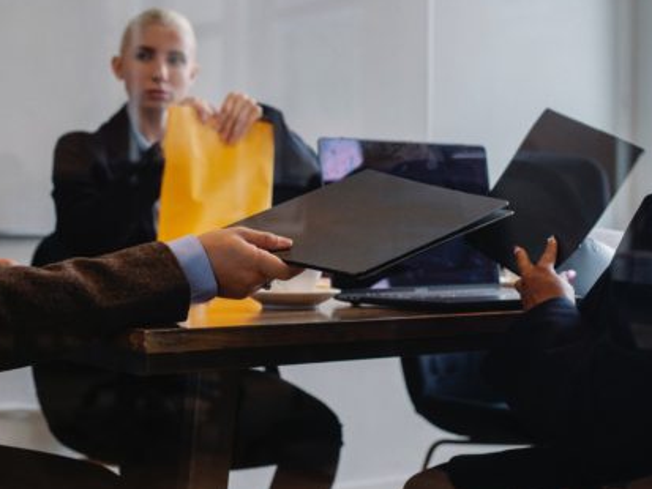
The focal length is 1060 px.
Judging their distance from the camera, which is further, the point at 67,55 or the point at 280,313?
the point at 67,55

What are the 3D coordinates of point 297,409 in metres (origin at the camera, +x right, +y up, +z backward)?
(-0.05, -0.27, -1.74)

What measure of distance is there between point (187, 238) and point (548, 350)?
434 mm

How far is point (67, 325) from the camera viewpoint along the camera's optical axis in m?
1.05

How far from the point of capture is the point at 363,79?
2149mm

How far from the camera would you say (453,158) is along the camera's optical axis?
5.30ft

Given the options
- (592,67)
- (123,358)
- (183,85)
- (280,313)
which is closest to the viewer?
(123,358)

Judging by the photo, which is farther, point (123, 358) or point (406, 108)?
point (406, 108)

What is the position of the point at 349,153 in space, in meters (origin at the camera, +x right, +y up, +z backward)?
(0.04, 0.14, -1.61)

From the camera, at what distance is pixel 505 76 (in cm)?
179

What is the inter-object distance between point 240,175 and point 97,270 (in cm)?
48

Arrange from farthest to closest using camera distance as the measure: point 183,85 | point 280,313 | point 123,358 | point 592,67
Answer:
point 183,85
point 592,67
point 280,313
point 123,358

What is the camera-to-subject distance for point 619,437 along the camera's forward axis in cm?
125

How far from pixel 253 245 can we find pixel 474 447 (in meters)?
0.64

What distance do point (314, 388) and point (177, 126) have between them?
510 mm

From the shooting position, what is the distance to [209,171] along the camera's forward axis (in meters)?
1.48

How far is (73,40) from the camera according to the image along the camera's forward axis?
202 centimetres

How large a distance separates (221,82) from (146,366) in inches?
47.0

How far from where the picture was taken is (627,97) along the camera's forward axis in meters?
1.54

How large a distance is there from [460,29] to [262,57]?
446mm

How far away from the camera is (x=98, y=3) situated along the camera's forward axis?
204 centimetres

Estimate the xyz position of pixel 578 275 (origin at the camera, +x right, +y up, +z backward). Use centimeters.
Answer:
(31, -4, -131)

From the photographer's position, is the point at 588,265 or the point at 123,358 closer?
the point at 123,358
